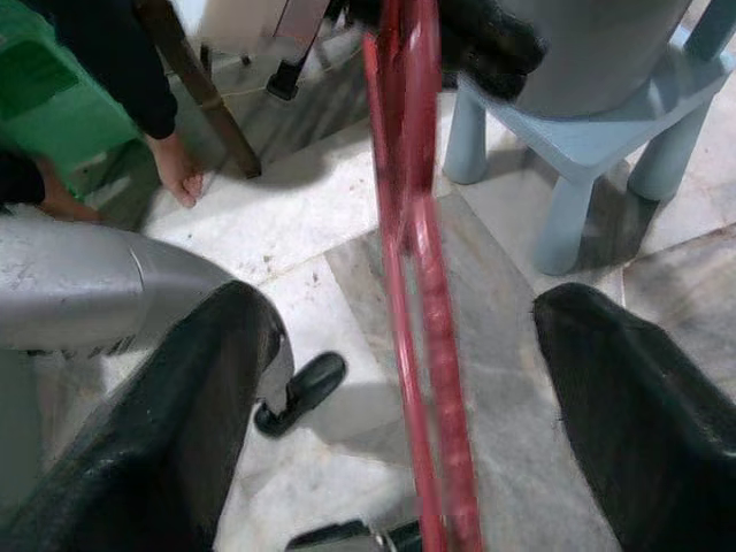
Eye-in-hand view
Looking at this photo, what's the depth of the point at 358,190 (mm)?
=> 1025
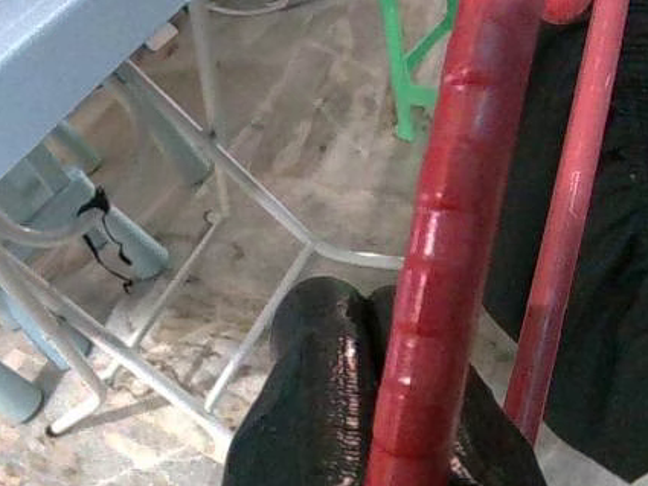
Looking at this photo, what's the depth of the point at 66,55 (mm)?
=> 327
